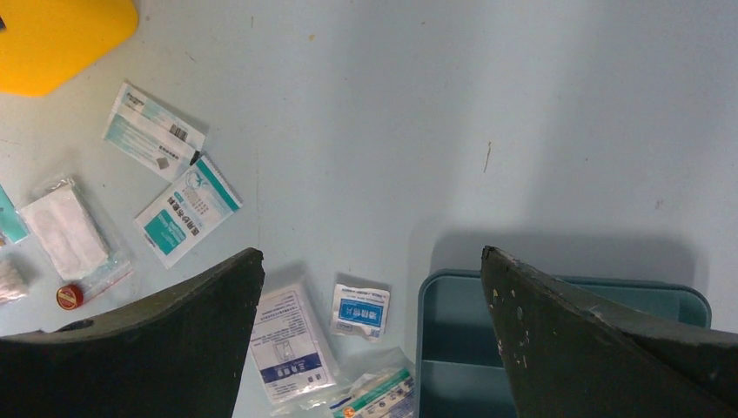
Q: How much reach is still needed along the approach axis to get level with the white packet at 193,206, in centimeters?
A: 14.7
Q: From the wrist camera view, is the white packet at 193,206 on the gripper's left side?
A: yep
